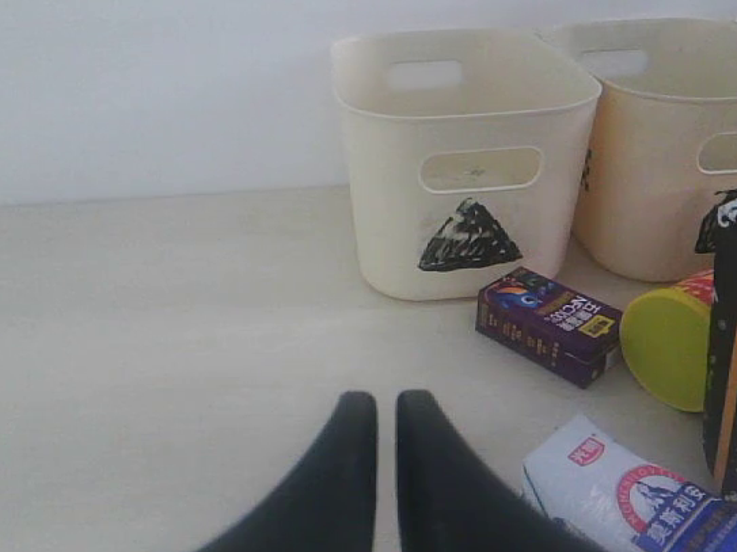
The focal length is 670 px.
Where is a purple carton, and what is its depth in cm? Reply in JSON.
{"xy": [558, 327], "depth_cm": 39.8}
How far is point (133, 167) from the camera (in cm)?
64.8
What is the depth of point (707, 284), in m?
0.35
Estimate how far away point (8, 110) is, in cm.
60.9
